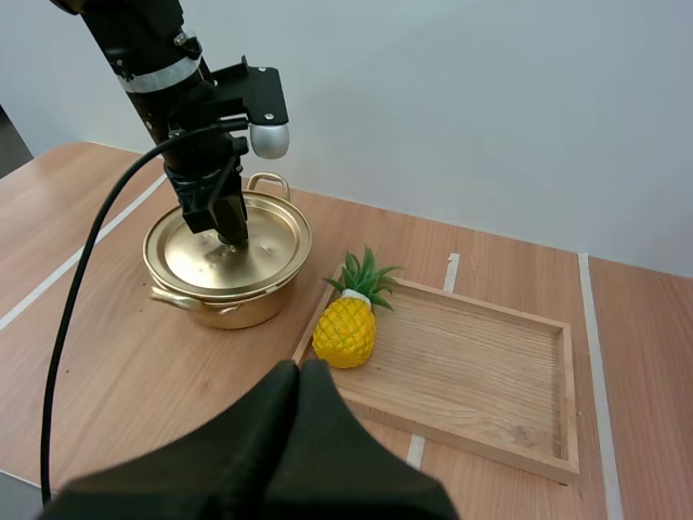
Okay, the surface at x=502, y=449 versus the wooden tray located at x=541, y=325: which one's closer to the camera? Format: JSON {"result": "surface at x=502, y=449"}
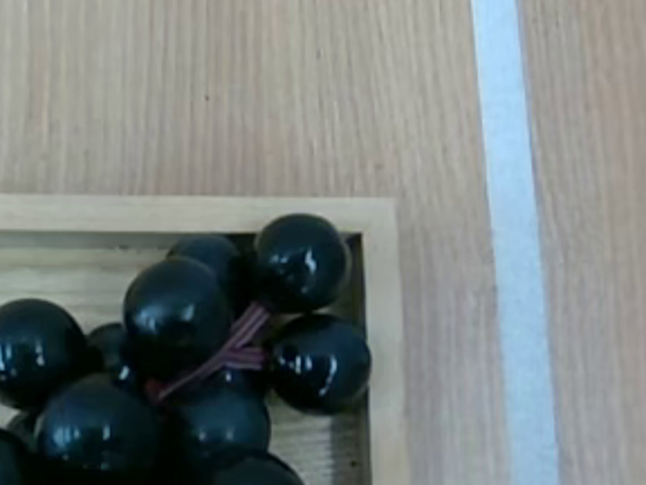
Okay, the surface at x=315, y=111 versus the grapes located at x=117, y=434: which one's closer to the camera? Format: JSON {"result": "grapes located at x=117, y=434"}
